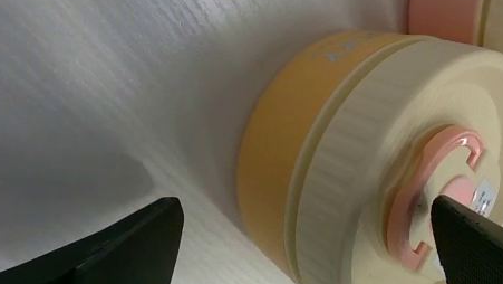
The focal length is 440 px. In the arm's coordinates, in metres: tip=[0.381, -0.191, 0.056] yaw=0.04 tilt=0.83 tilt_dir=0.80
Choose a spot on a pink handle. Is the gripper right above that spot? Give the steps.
Pink handle: at (454, 136)
Spot straight below the gripper: (302, 207)
Gap right in the image: about 0.044 m
Gap up in the image: about 0.022 m
Image right, in the arm's axes = (cos(yaw), sin(yaw)) = (cos(0.04), sin(0.04)) = (0.999, 0.040)
Image up, in the arm's axes = (-sin(yaw), cos(yaw)) = (-0.040, 0.999)
Move = gap right * image right + gap up * image up = 0.044 * (0.999, 0.040) + 0.022 * (-0.040, 0.999) = (0.043, 0.024) m
Goal = tip + move = (0.381, -0.191) + (0.043, 0.024) = (0.424, -0.167) m
Distance to move = sqrt(0.043^2 + 0.024^2) = 0.049 m
Lined up (within 0.02 m)? 0.049 >= 0.02, so no
